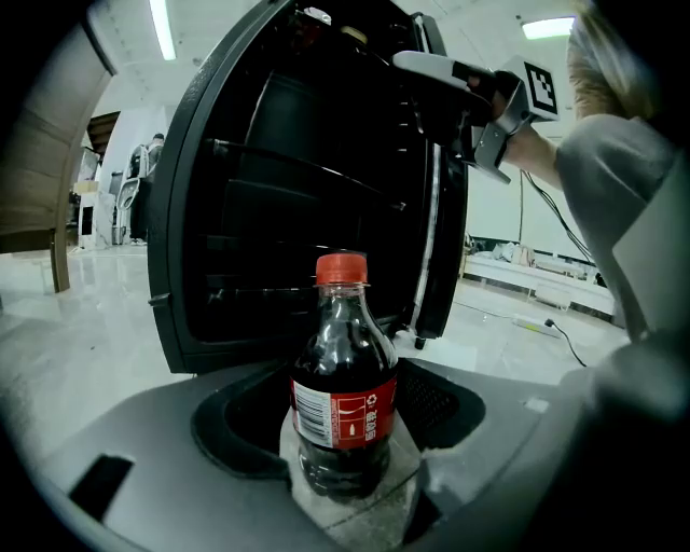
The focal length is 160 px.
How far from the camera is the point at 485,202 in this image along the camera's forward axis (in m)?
2.45

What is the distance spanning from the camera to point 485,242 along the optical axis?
2551 mm

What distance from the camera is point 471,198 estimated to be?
2.67 m

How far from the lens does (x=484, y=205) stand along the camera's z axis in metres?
2.48

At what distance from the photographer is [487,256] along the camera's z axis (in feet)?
7.81

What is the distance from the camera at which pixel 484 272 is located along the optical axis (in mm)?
2438

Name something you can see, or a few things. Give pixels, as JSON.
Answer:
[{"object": "soda bottle", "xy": [343, 400]}, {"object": "black fridge", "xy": [271, 217]}]
